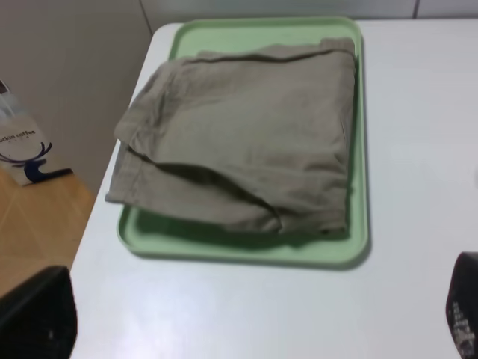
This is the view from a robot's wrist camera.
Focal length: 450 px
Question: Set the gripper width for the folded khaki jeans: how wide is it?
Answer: 26.0 centimetres

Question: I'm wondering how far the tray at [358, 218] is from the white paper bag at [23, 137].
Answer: 114.5 centimetres

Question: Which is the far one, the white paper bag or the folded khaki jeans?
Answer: the white paper bag

